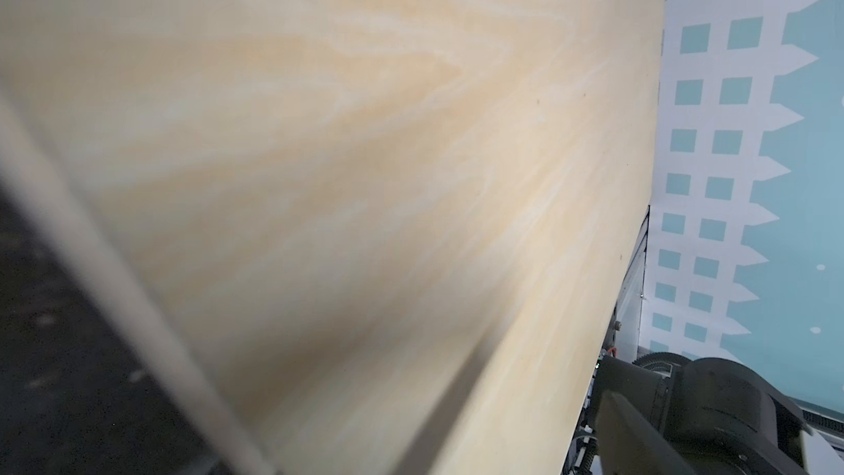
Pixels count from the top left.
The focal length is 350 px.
Determine whether the board at pixel x=345, y=158 is within 31 millimetres of the end-effector fingertips. Return a boolean. False
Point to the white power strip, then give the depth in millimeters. No white power strip in view, so I can't say.
